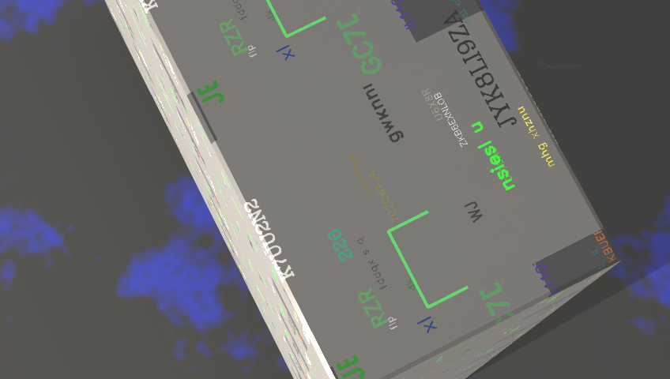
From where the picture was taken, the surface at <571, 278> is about 25.7 cm away.
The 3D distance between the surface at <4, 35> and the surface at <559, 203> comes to 37.5 cm.
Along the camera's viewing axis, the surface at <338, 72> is 26.4 cm out.
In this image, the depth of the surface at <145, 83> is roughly 58.3 cm.
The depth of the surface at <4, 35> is 59.0 cm.
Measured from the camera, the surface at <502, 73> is 26.4 cm away.
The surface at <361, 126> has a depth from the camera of 26.2 cm.
